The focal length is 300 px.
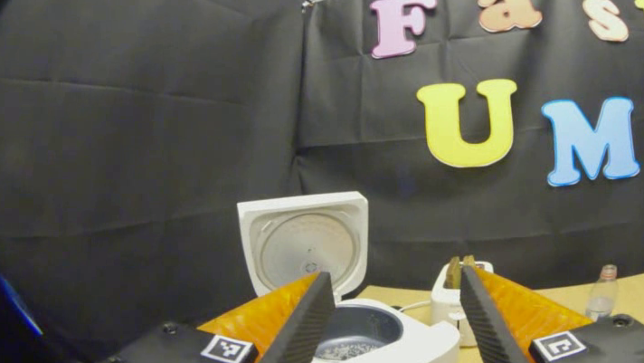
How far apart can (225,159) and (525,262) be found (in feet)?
3.63

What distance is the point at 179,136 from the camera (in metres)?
0.84

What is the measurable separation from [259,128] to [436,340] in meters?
1.00

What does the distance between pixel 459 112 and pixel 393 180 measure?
0.36 metres

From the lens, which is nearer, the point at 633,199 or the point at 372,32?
the point at 633,199

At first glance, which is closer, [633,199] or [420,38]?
[633,199]

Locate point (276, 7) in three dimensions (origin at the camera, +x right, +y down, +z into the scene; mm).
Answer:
(-272, -894, 1122)

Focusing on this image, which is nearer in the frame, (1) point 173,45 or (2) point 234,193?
(1) point 173,45

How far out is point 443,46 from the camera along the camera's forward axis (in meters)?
0.90

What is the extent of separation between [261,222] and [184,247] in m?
0.52

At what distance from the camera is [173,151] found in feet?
2.70

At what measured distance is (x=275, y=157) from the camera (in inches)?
45.69

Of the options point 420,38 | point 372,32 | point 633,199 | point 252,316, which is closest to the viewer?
point 252,316

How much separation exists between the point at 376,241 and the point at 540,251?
58.9 cm

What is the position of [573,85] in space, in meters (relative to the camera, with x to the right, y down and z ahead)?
(0.831, -0.354, 0.643)

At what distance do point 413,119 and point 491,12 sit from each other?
60.1 centimetres

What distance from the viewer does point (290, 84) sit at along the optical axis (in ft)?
4.02

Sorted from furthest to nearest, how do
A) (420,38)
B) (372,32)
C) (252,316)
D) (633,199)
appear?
(372,32) > (420,38) > (633,199) > (252,316)

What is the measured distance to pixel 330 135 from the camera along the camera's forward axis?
114.0 cm

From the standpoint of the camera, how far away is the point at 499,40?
30.72 inches

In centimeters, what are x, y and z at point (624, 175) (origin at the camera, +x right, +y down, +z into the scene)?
(96.5, 2.0, 55.3)

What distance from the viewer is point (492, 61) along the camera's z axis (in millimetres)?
802

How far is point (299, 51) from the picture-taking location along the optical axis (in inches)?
50.01
